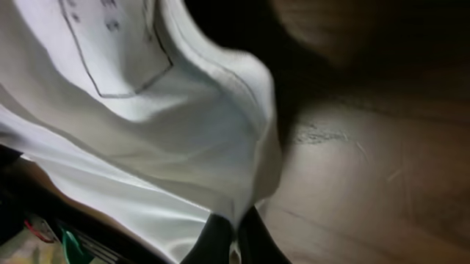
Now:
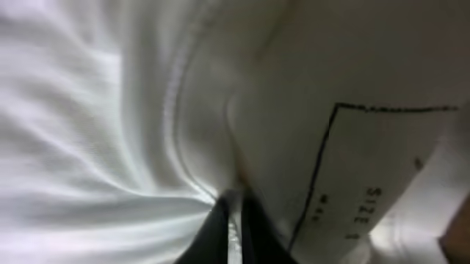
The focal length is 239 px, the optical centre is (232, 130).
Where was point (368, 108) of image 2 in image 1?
out of view
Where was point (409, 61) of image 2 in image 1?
out of view
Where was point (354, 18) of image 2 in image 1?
out of view
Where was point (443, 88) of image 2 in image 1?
out of view
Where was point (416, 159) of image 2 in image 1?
out of view
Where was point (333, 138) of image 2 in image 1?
out of view
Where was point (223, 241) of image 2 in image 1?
on the gripper
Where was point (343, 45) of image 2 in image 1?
out of view
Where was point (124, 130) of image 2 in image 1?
out of view
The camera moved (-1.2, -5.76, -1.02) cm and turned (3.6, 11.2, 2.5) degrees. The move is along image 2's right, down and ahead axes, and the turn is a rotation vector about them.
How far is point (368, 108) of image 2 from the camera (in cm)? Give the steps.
Match in image 1: out of view, so can't triangulate
Depth ≈ 8.2 cm
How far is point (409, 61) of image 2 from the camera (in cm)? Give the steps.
Match in image 1: out of view, so can't triangulate
Depth ≈ 7.3 cm
